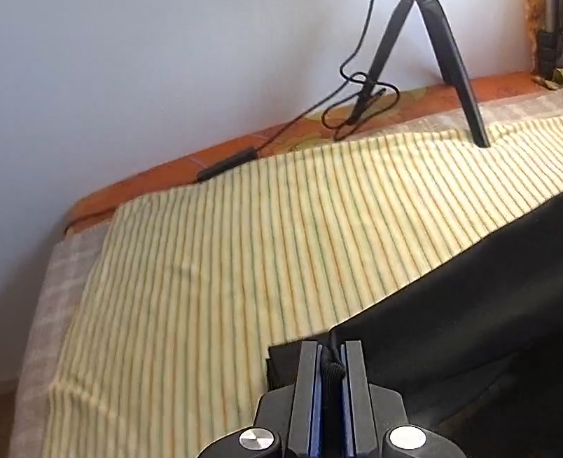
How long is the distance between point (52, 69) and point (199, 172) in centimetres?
21.0

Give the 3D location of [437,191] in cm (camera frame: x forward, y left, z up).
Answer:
(32.1, -12.2, 3.0)

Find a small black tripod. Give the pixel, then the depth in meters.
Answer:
(445, 36), 0.344 meters

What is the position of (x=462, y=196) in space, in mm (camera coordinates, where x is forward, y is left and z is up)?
(310, -139, 26)

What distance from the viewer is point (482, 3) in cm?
41.8

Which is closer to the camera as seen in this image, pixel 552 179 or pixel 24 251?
pixel 552 179

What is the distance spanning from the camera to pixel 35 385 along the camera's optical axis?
276mm

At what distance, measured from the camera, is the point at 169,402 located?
0.789ft

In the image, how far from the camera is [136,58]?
1.371 ft

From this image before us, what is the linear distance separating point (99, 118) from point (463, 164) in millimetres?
386

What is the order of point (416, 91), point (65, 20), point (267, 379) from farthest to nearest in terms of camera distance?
point (416, 91) > point (65, 20) > point (267, 379)

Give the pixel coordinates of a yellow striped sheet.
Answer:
[213,254]

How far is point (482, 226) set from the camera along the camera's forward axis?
0.924 ft

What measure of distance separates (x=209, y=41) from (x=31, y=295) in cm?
46.0

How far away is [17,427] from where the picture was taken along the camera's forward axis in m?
0.248

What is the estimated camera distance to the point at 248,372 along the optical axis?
24.5 centimetres

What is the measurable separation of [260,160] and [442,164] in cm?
17.0

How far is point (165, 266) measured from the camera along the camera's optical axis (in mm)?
337
